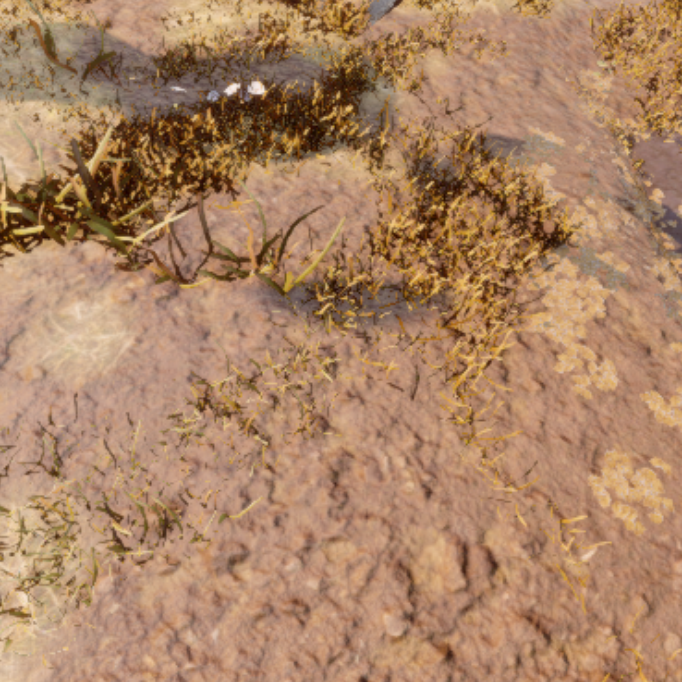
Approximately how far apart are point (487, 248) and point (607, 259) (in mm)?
1610

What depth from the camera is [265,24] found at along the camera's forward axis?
31.6 feet

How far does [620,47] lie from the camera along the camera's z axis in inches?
432

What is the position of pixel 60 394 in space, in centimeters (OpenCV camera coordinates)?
(-259, 50, 610)

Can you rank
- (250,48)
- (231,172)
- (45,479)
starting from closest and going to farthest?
(45,479)
(231,172)
(250,48)

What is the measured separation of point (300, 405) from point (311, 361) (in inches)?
21.1

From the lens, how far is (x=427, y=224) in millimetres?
7589

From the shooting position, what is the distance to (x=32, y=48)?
9.38m

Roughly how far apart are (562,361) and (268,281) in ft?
10.9

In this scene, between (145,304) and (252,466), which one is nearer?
(252,466)

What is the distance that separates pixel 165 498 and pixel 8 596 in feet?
4.19

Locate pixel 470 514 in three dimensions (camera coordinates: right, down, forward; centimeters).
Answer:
(122, 161, 539)

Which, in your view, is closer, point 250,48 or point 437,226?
point 437,226

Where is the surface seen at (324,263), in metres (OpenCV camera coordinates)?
(-0.15, -0.93, 7.15)

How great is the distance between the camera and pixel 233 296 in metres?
6.84

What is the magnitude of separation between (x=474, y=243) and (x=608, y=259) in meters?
1.80

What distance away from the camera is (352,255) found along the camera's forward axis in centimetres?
723

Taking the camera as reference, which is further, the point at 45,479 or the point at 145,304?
the point at 145,304

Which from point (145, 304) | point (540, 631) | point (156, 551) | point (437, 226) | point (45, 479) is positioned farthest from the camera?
point (437, 226)

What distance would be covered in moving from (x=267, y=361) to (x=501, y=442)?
100 inches

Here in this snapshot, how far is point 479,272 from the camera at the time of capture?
7126 millimetres

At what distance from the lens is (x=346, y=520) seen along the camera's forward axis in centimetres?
538

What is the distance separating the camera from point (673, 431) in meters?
5.91
